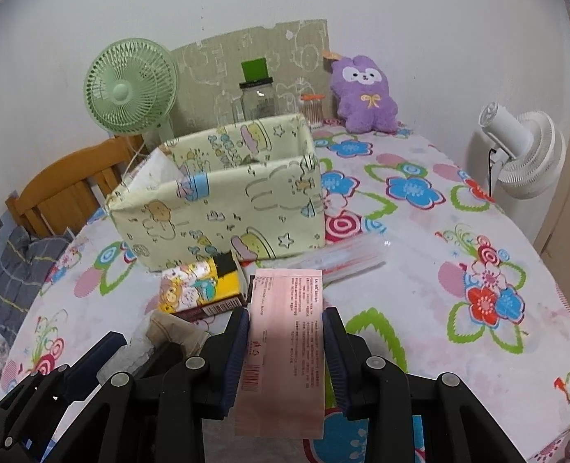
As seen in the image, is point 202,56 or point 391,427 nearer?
point 391,427

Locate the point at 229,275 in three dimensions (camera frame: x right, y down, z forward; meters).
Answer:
(-0.044, 0.035, 0.197)

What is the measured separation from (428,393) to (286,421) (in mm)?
60

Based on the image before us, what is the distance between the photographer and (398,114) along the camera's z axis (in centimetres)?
60.0

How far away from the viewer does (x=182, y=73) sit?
1.748ft

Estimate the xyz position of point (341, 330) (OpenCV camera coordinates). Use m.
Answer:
(0.023, 0.040, 0.095)

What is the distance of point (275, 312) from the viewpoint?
0.397 feet

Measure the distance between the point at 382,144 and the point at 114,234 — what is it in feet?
1.609

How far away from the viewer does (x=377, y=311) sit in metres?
0.176

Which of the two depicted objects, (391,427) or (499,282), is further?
(499,282)

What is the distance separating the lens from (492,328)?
0.449ft

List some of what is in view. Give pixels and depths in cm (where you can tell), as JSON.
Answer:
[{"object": "pink packet", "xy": [282, 348], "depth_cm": 10.7}, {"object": "clear plastic bag", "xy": [339, 257]}, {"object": "white fan", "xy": [520, 155]}, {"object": "cartoon pack", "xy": [200, 286], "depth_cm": 19.1}]

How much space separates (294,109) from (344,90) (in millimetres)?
165

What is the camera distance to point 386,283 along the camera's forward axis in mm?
194

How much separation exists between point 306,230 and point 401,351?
12.3 cm

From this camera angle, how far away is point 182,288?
193 millimetres

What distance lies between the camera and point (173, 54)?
0.496 meters
